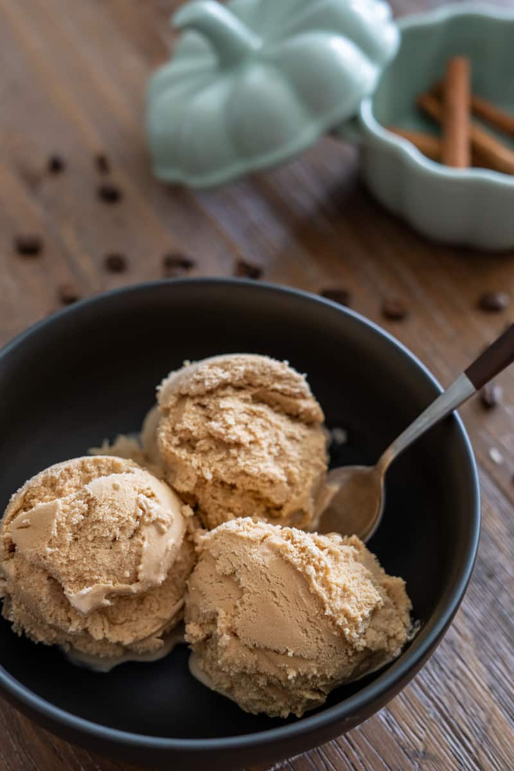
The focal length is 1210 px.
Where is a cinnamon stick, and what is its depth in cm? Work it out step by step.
Pixel: (456, 114)
Opposite edges: (455, 167), (457, 56)
Apparent span = √((457 − 455)² + (167 − 56)²) = 111 px
True span ≈ 4.4 cm
Depth = focal length × true span ÷ apparent span = 1210 × 4.4 ÷ 111 = 48.0 cm
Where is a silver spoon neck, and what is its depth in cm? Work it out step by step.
Pixel: (428, 419)
Opposite edges: (377, 467), (470, 380)
Apparent span = √((470 − 377)² + (467 − 380)²) = 127 px
True span ≈ 3.7 cm
Depth = focal length × true span ÷ apparent span = 1210 × 3.7 ÷ 127 = 35.3 cm
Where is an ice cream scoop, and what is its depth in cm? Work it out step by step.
Pixel: (290, 615)
Opposite edges: (185, 610), (410, 621)
Apparent span = √((410 − 185)² + (621 − 610)²) = 225 px
True span ≈ 6.1 cm
Depth = focal length × true span ÷ apparent span = 1210 × 6.1 ÷ 225 = 32.8 cm
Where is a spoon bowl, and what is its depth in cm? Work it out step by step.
Pixel: (354, 501)
Opposite edges: (345, 534), (364, 466)
Apparent span = √((364 − 345)² + (534 − 466)²) = 71 px
True span ≈ 2.2 cm
Depth = focal length × true span ÷ apparent span = 1210 × 2.2 ÷ 71 = 37.5 cm
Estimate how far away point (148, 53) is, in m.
0.53
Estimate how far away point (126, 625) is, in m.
0.34
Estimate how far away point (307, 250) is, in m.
0.47
